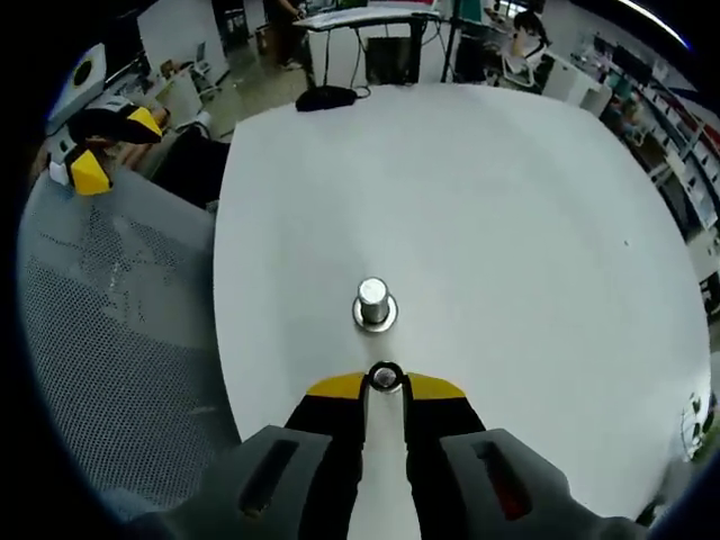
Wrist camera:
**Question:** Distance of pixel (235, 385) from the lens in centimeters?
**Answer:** 17.8 centimeters.

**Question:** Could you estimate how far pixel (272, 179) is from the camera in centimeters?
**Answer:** 28.1 centimeters.

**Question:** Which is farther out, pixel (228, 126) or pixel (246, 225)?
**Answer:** Pixel (228, 126).

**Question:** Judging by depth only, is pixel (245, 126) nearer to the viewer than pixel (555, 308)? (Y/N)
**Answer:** N.

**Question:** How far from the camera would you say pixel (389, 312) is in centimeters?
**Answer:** 19.0 centimeters.

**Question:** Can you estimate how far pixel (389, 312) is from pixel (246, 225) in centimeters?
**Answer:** 19.6 centimeters.

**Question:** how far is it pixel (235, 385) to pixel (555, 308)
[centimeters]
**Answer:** 33.6 centimeters.

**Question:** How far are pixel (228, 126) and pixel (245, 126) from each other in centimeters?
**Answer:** 227.8 centimeters.

